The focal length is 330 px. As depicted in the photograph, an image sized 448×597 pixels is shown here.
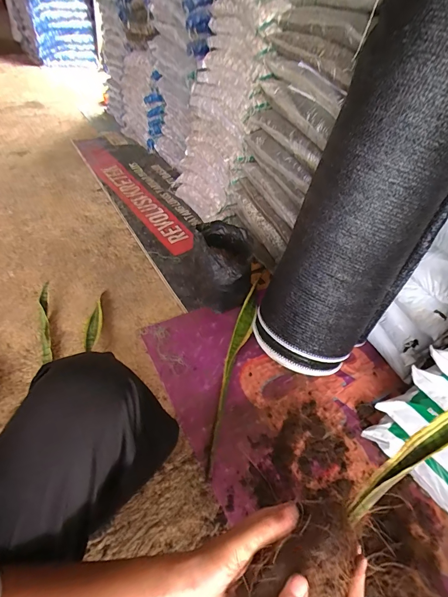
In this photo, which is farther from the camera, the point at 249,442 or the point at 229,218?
the point at 229,218

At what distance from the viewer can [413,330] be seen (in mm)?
867

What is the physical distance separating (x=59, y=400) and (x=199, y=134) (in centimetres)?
113.0

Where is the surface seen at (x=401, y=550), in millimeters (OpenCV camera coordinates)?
(331, 469, 623)

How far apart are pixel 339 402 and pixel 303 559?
648 millimetres

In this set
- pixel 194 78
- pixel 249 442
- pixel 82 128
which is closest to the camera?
pixel 249 442

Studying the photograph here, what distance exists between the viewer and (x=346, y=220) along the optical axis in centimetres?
65.3

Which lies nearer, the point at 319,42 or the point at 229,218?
the point at 319,42

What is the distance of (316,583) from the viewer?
9.71 inches

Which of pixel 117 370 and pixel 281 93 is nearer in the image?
pixel 117 370

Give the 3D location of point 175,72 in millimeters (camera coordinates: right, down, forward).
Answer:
(-178, -836, 1239)

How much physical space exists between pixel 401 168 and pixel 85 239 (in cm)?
99.0

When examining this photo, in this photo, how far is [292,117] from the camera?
2.816ft

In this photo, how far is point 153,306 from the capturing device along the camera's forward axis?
3.290ft

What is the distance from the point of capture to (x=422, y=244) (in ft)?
2.442

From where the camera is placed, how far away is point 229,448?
2.382 feet

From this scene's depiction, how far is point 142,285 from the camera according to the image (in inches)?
41.15

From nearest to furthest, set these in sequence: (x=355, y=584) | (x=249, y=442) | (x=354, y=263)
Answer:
(x=355, y=584) < (x=354, y=263) < (x=249, y=442)

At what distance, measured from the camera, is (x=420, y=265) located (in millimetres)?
823

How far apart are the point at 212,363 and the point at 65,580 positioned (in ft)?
1.962

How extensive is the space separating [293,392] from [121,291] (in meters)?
0.576

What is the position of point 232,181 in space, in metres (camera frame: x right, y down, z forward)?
(0.027, -0.390, 1.120)

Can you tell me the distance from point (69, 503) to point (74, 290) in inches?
29.88
